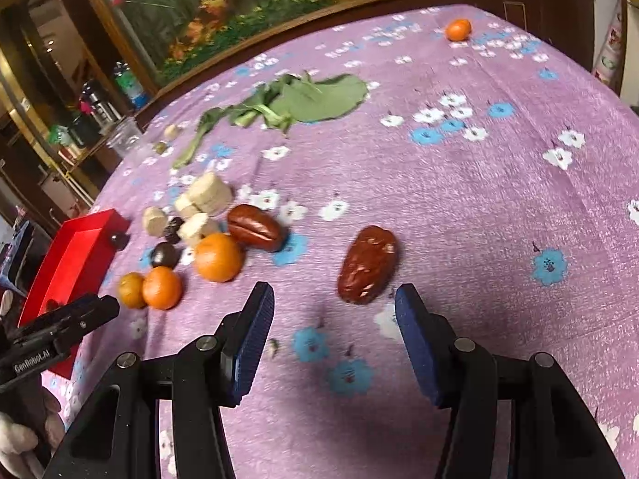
Q1. Working left-to-right across the frame, which of the wrinkled dark date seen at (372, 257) and the small orange seen at (161, 286) gets handled last, the small orange seen at (161, 286) or the wrinkled dark date?
A1. The wrinkled dark date.

Q2. Split the photo with one vertical cut so the small orange seen at (161, 286) and the wrinkled dark date land in different parts: is the small orange seen at (161, 286) in the left or right part?
A2. Left.

